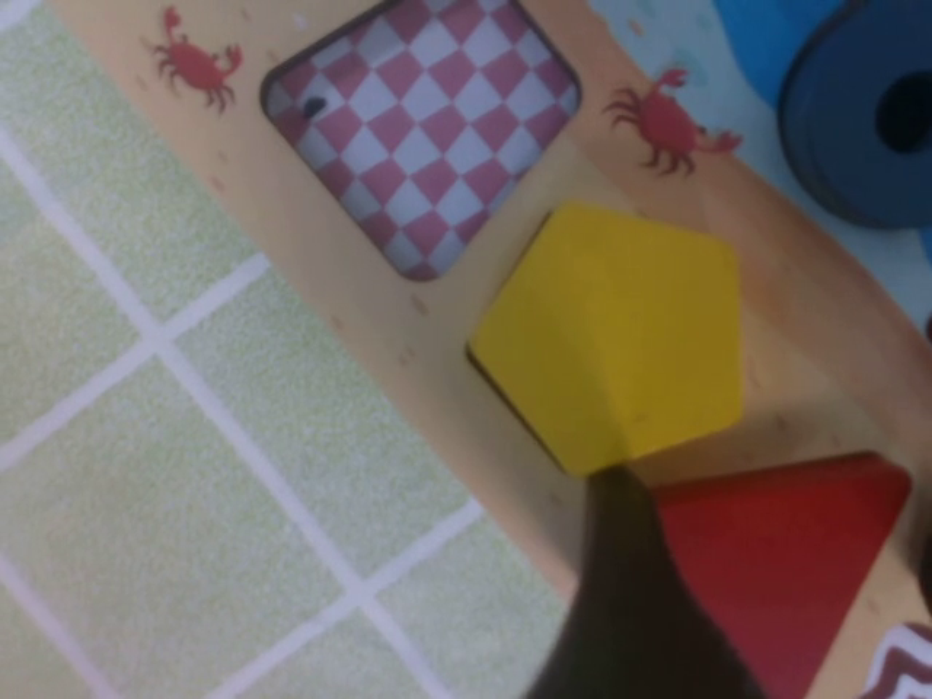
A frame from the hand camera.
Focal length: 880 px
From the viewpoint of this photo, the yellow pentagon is 119 mm away.
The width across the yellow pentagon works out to 37 mm.
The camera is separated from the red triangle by 120 mm.
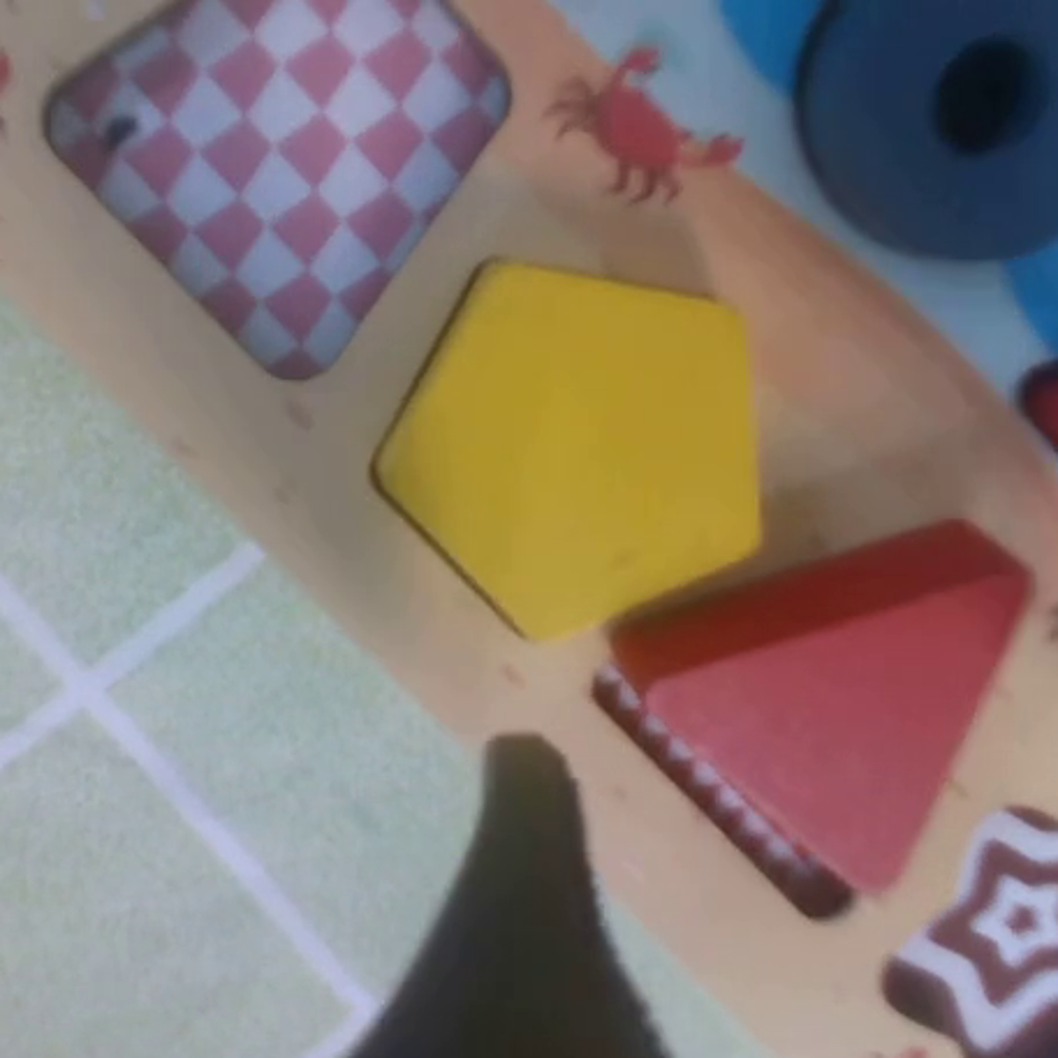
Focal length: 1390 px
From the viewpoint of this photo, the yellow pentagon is 135 mm away.
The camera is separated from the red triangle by 137 mm.
